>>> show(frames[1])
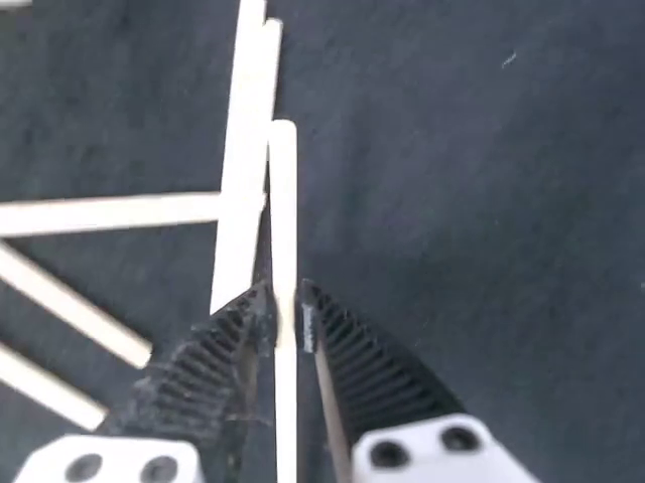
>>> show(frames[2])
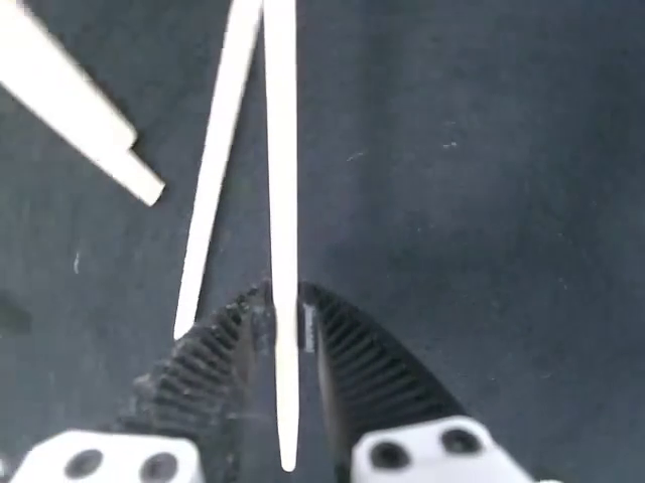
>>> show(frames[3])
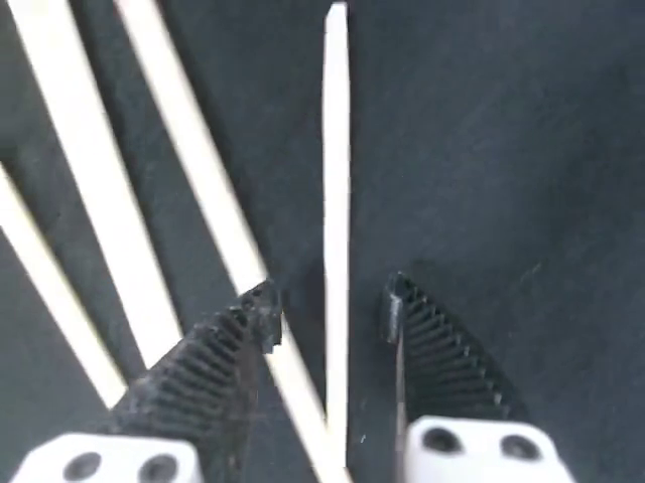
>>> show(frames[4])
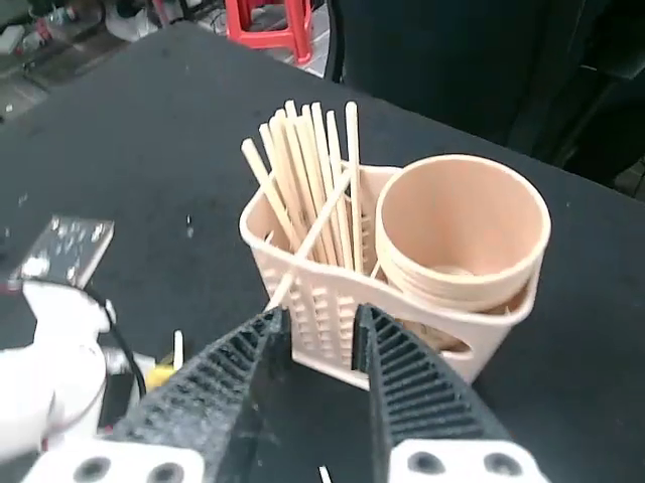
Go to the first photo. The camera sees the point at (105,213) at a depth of 13 centimeters.
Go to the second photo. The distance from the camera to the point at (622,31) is 13 centimeters.
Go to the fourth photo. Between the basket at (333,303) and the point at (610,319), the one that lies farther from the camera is the point at (610,319).
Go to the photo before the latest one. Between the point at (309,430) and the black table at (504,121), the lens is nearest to the black table at (504,121).
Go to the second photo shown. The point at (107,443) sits 8 centimeters from the camera.
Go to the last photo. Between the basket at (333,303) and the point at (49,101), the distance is 47 centimeters.
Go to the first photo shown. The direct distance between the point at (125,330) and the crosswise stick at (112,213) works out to 4 centimeters.
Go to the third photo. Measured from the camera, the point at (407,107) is 13 centimeters away.
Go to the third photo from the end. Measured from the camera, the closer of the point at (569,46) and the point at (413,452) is the point at (413,452).
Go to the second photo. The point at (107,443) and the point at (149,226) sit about 8 centimeters from each other.
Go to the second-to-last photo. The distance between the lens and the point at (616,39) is 13 centimeters.
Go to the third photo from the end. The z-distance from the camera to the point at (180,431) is 8 centimeters.
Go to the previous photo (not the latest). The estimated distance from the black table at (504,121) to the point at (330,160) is 5 centimeters.
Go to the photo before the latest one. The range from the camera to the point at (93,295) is 14 centimeters.
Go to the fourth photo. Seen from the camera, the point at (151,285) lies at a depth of 39 centimeters.
